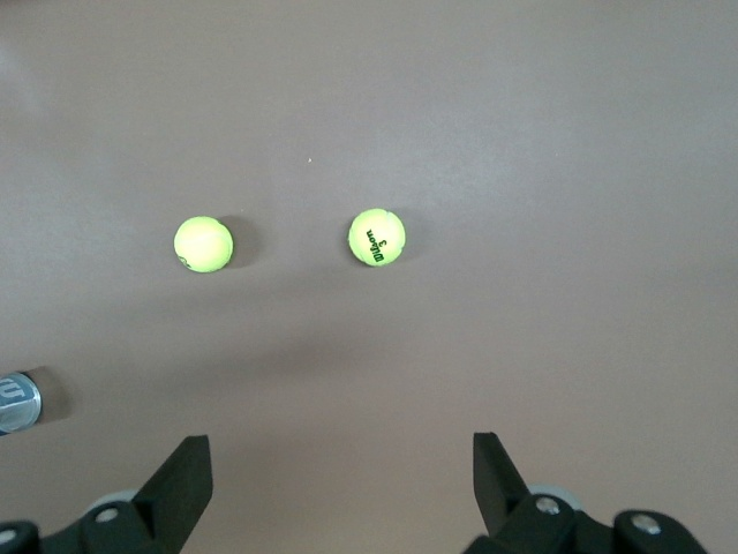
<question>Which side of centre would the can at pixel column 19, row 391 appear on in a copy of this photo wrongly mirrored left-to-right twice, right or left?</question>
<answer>left</answer>
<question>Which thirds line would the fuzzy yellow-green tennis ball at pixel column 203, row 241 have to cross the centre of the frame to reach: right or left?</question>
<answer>right</answer>
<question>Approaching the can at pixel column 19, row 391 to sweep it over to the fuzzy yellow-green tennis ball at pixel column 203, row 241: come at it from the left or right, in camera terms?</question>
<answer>left</answer>
